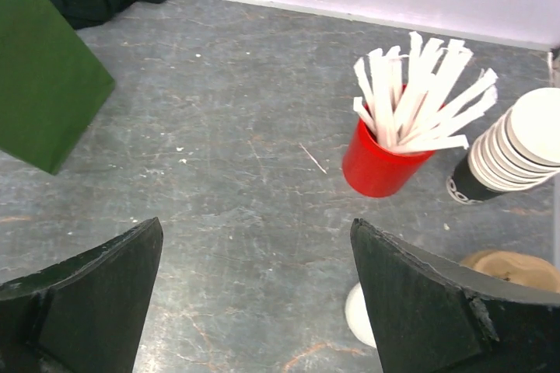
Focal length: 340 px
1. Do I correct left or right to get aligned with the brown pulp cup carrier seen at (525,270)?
Right
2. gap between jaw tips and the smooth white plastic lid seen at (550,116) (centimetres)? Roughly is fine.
Roughly 38 cm
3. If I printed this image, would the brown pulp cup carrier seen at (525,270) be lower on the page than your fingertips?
Yes
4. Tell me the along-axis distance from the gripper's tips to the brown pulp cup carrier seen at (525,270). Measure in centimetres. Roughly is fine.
Roughly 10 cm
